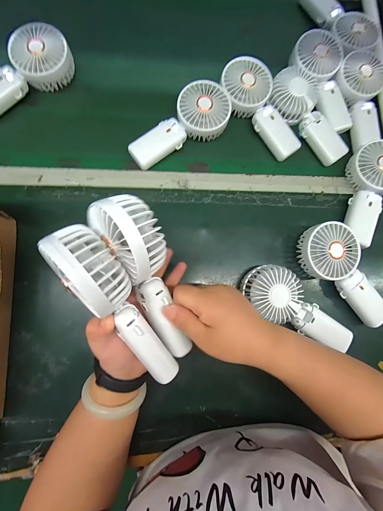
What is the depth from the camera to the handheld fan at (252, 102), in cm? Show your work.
Edges: (236, 57), (281, 161)
Real span across the view ≈ 19.7 cm
Apparent span = √((281 − 236)² + (161 − 57)²) = 113 px
Focal length ≈ 230 px
Distance = focal length × real span ÷ apparent span = 230 × 19.7 ÷ 113 = 40.1 cm
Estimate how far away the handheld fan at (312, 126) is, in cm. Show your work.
Edges: (277, 73), (346, 154)
Real span across the view ≈ 18.7 cm
Apparent span = √((346 − 277)² + (154 − 73)²) = 106 px
Distance = focal length × real span ÷ apparent span = 230 × 18.7 ÷ 106 = 40.6 cm
